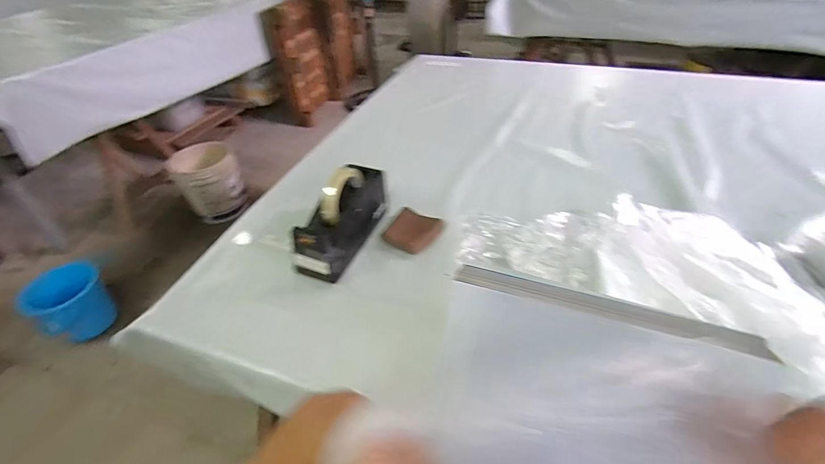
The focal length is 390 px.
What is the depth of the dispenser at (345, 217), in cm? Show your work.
Edge pixels: (377, 169), (301, 274)
True span ≈ 21.2 cm
Span in the image = √((377 - 301)² + (274 - 169)²) = 130 px
Depth = focal length × true span / span in the image = 390 × 21.2 / 130 = 63.6 cm
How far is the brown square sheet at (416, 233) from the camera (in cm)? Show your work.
Edge pixels: (391, 222), (434, 240)
True span ≈ 8.1 cm
Span in the image = √((434 - 391)² + (240 - 222)²) = 47 px
Depth = focal length × true span / span in the image = 390 × 8.1 / 47 = 67.2 cm
